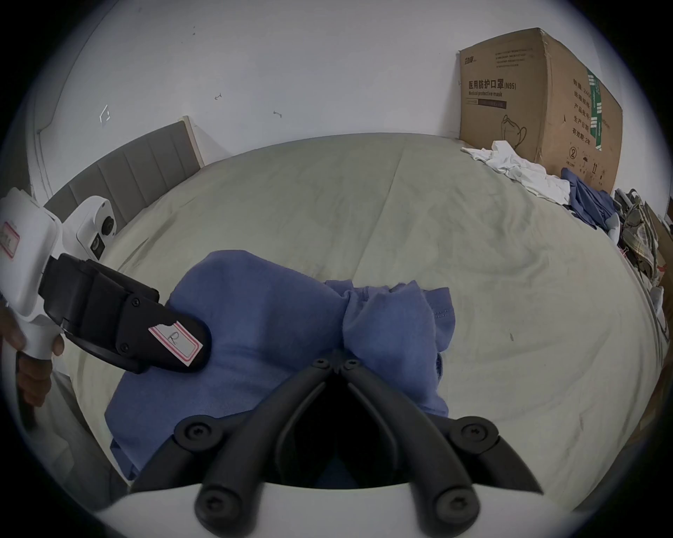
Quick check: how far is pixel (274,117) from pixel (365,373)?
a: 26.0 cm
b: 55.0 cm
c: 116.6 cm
c
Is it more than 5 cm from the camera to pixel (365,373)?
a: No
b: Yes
b
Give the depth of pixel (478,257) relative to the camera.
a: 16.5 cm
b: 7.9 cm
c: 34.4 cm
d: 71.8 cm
a
